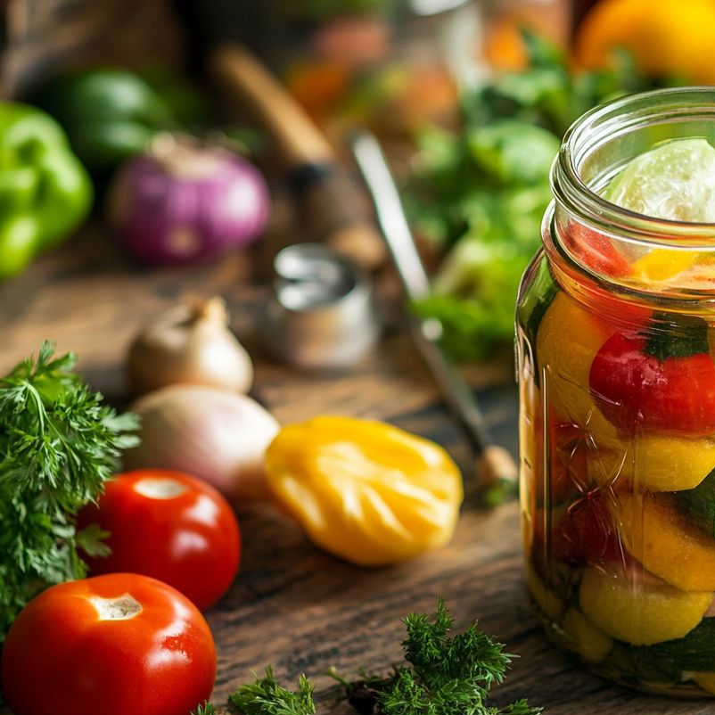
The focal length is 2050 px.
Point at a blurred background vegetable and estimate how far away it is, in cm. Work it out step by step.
Pixel: (187, 201)
Edge pixels: (110, 202), (269, 201)
Size in pixels = √((269 - 110)² + (202 - 201)²) = 159 px
Real size ≈ 6.0 cm
Distance from the camera = focal length · real size / size in pixels = 2050 · 6.0 / 159 = 77.4 cm
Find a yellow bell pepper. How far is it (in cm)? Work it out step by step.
Pixel: (365, 487)
Edge pixels: (266, 454), (457, 520)
Size in pixels = √((457 - 266)² + (520 - 454)²) = 202 px
Real size ≈ 6.2 cm
Distance from the camera = focal length · real size / size in pixels = 2050 · 6.2 / 202 = 62.9 cm
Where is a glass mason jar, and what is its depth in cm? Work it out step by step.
Pixel: (701, 403)
Edge pixels: (692, 694), (714, 86)
Size in pixels = √((714 - 692)² + (694 - 86)²) = 608 px
Real size ≈ 16.4 cm
Distance from the camera = focal length · real size / size in pixels = 2050 · 16.4 / 608 = 55.3 cm
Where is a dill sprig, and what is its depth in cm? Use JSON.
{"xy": [459, 712], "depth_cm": 55.1}
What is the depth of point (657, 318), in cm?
53.8
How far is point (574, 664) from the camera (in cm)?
60.3
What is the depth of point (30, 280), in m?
0.778
